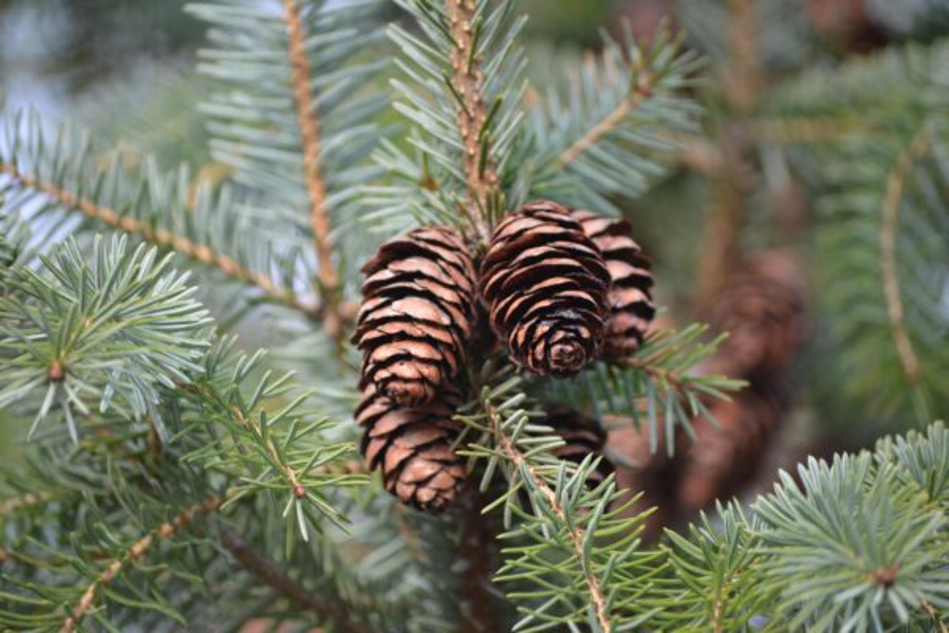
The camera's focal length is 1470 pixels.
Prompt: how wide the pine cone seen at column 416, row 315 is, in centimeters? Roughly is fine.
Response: approximately 3 centimeters

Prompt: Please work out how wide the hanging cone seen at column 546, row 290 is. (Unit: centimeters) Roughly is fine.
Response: approximately 3 centimeters

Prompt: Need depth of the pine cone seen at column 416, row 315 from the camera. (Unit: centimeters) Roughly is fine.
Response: approximately 34 centimeters

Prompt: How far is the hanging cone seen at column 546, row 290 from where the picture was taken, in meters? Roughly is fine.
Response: approximately 0.34 meters

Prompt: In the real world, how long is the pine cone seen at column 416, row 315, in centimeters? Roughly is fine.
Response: approximately 4 centimeters

